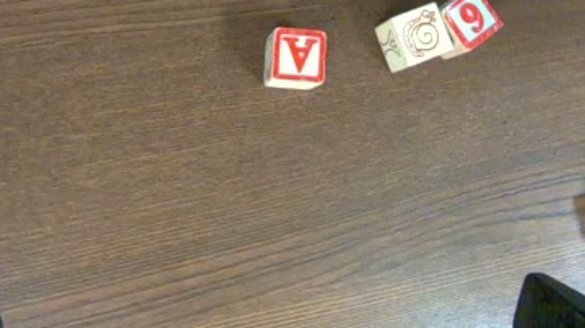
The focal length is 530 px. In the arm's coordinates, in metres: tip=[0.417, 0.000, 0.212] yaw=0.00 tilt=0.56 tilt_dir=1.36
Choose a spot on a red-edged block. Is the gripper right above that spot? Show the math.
Red-edged block: at (298, 46)
Where the gripper would land: (210, 210)
Error right in the picture ≈ 0.045 m
Error up in the picture ≈ 0.093 m
Picture right, in the arm's axes = (cos(yaw), sin(yaw)) = (cos(0.00), sin(0.00)) = (1.000, 0.000)
Picture up, in the arm's axes = (-sin(yaw), cos(yaw)) = (0.000, 1.000)
Move = error right · picture right + error up · picture up = 0.045 · (1.000, 0.000) + 0.093 · (0.000, 1.000) = (0.045, 0.093) m
New position = tip + move = (0.417, 0.000) + (0.045, 0.093) = (0.462, 0.093) m
Length of the move = √(0.045² + 0.093²) = 0.103 m
Lined up (within 0.02 m)? 0.103 ≥ 0.02, so no
